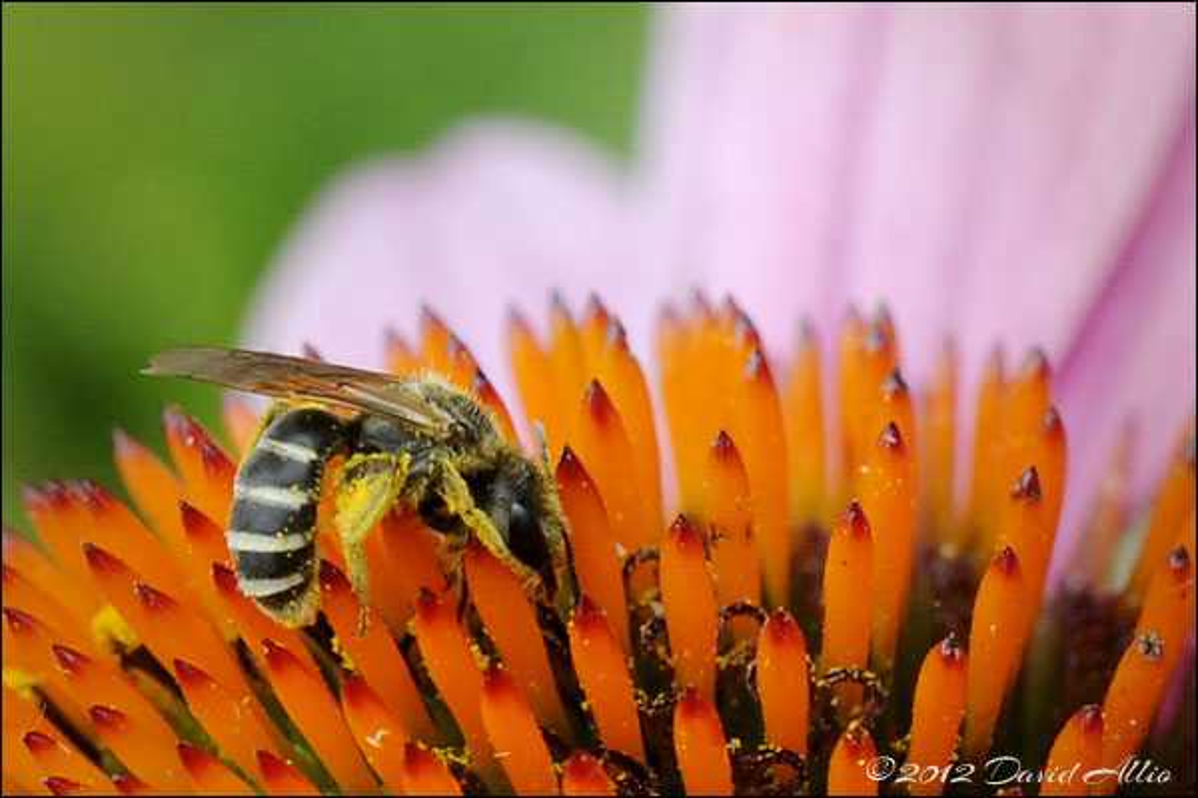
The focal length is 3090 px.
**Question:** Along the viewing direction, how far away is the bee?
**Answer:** 81 millimetres

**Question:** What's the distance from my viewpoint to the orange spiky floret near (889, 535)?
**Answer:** 84 millimetres

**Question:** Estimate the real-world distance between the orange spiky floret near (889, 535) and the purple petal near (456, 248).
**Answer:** 42 millimetres

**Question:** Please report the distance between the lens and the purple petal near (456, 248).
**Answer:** 122 millimetres

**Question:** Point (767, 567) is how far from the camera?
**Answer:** 88 millimetres

